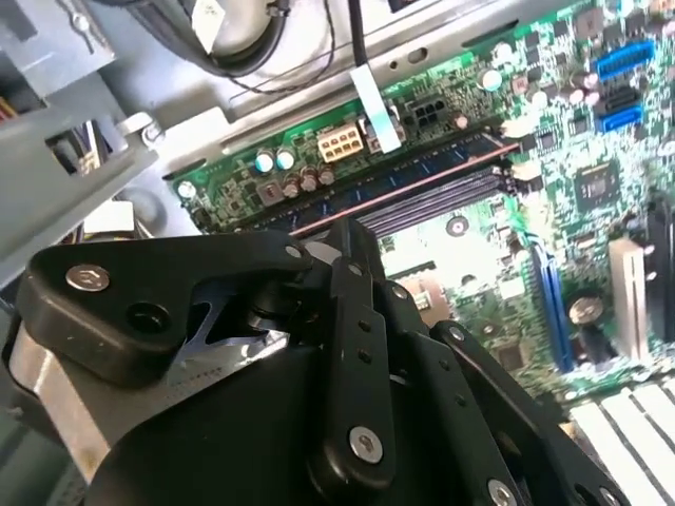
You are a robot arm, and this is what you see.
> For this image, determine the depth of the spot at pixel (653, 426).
25.6 centimeters
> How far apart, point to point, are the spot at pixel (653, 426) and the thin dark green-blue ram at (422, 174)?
22.9 centimeters
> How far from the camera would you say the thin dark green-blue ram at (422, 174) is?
17.4 centimeters
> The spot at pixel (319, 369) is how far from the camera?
8.1 centimeters
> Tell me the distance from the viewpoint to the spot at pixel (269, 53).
18.2 centimeters
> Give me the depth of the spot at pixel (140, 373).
6.6 centimeters
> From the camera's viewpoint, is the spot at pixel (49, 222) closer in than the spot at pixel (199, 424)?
no
